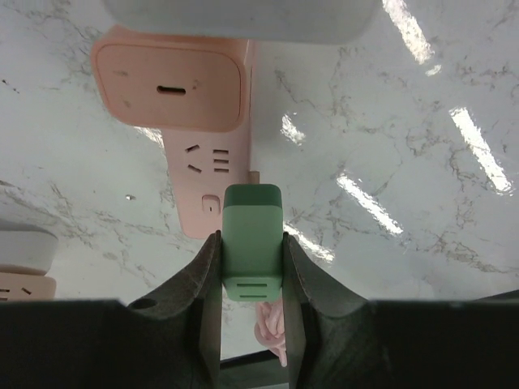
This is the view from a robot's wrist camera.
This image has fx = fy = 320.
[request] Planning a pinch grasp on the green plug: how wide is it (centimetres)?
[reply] 2.5 cm
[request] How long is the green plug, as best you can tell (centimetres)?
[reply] 5.3 cm
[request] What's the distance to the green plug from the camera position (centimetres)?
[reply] 13.8 cm
